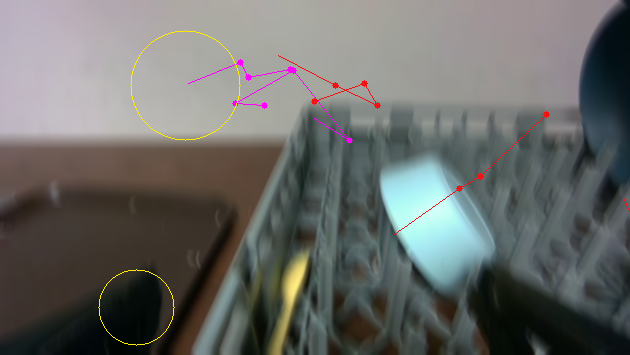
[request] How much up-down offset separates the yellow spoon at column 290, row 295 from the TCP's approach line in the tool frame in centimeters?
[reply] down by 13.3 centimetres
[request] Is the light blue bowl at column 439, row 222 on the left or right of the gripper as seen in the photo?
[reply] right
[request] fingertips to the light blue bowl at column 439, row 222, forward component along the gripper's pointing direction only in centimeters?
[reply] ~13.1 centimetres
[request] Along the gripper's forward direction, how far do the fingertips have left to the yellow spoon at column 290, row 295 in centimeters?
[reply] ~13.3 centimetres
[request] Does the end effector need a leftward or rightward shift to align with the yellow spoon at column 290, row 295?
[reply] left
